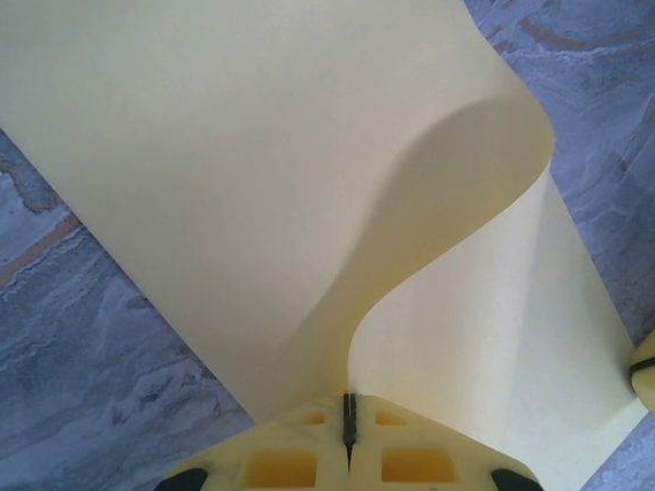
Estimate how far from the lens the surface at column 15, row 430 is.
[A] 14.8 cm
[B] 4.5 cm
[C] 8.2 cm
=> C
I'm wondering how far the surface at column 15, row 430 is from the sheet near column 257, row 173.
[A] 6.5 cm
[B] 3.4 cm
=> A
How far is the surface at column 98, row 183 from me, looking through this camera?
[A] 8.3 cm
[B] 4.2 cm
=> A
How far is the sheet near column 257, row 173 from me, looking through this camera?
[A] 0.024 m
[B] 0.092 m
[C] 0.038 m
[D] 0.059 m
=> B
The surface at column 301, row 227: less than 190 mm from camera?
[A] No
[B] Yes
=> B
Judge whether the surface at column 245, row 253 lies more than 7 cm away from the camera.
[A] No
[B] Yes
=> B
